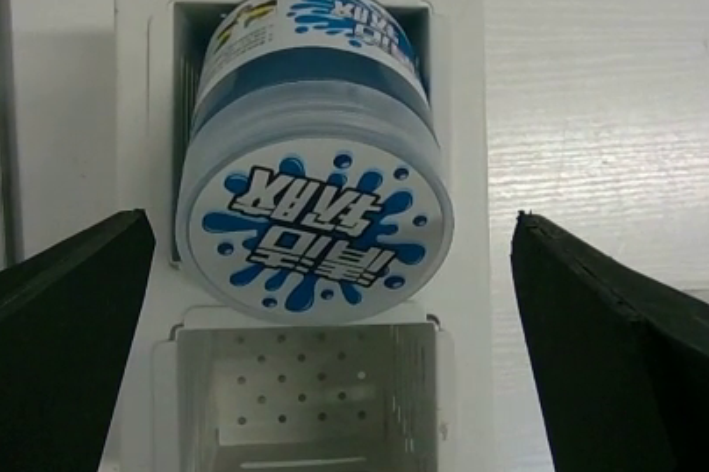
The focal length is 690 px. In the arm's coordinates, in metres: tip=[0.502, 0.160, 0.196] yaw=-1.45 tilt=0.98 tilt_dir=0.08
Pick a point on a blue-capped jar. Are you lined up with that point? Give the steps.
Blue-capped jar: at (316, 218)
Where the gripper would land if lowered straight down: (324, 229)
Gap right in the picture ≈ -0.002 m
Gap up in the picture ≈ 0.003 m
Picture right, in the arm's axes = (cos(yaw), sin(yaw)) = (cos(-1.45), sin(-1.45)) = (0.121, -0.993)
Picture up, in the arm's axes = (-sin(yaw), cos(yaw)) = (0.993, 0.121)
Move = gap right × picture right + gap up × picture up = -0.002 × (0.121, -0.993) + 0.003 × (0.993, 0.121) = (0.003, 0.002) m
Target = tip + move = (0.502, 0.160) + (0.003, 0.002) = (0.505, 0.162) m
Distance to move = √(0.003² + 0.002²) = 0.004 m
Lined up (within 0.02 m)? 0.004 < 0.02, so yes
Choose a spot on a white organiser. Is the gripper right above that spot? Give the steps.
White organiser: at (336, 443)
Where the gripper would land if lowered straight down: (324, 229)
Gap right in the picture ≈ 0.007 m
Gap up in the picture ≈ -0.092 m
Picture right, in the arm's axes = (cos(yaw), sin(yaw)) = (cos(-1.45), sin(-1.45)) = (0.121, -0.993)
Picture up, in the arm's axes = (-sin(yaw), cos(yaw)) = (0.993, 0.121)
Move = gap right × picture right + gap up × picture up = 0.007 × (0.121, -0.993) + (-0.092) × (0.993, 0.121) = (-0.091, -0.018) m
Target = tip + move = (0.502, 0.160) + (-0.091, -0.018) = (0.411, 0.142) m
Distance to move = √((-0.091)² + (-0.018)²) = 0.093 m
Lined up (within 0.02 m)? 0.093 ≥ 0.02, so no
